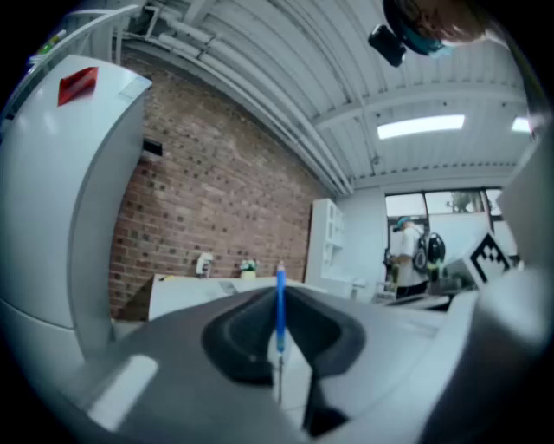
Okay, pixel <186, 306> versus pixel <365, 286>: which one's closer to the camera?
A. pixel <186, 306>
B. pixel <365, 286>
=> A. pixel <186, 306>
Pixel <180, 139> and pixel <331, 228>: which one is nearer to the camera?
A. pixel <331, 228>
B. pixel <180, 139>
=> B. pixel <180, 139>
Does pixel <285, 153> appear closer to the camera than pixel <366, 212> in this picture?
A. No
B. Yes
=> B. Yes
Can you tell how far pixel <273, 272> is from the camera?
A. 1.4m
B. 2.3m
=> A. 1.4m
